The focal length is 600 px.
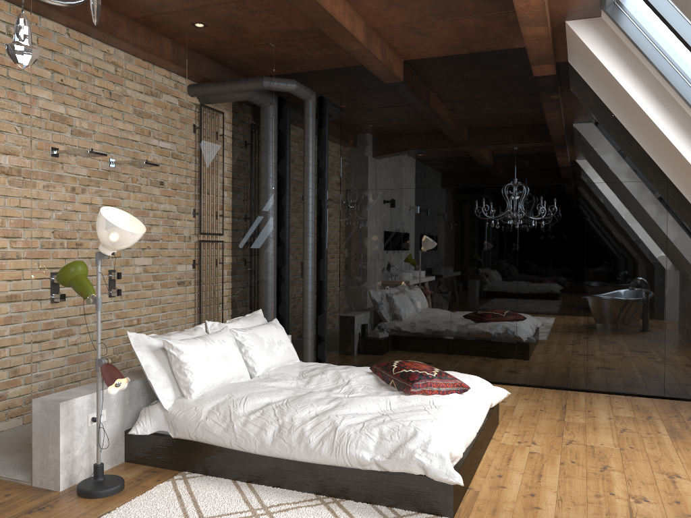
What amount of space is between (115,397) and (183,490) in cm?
78

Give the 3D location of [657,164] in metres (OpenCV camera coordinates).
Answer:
(2.86, -0.87, 5.48)

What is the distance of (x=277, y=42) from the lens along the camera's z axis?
5.86 m

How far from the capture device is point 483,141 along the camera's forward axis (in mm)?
6083

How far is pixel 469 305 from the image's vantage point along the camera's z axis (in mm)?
6163

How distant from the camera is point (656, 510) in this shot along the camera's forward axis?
3135mm

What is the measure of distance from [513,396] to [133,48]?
4.29 meters

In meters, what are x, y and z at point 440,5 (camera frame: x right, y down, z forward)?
(0.78, -2.09, 4.93)

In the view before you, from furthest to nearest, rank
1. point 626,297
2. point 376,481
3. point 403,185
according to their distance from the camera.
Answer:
point 403,185
point 626,297
point 376,481

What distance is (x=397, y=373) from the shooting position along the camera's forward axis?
13.7 ft

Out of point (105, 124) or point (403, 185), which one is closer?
point (105, 124)

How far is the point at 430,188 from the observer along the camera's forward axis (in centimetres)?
629

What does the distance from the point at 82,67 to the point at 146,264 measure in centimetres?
136

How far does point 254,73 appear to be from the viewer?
220 inches

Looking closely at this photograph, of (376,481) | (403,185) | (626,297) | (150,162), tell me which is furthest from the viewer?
(403,185)

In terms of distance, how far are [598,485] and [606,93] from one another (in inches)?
135

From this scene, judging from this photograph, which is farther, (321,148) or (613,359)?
(321,148)

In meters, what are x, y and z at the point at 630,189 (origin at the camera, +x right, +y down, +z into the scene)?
(2.67, -0.65, 5.59)

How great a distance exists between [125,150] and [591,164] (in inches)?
165

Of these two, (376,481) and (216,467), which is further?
(216,467)

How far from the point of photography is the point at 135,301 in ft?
13.6

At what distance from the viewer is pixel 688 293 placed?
5.43 meters

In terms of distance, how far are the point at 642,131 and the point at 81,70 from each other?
4385mm
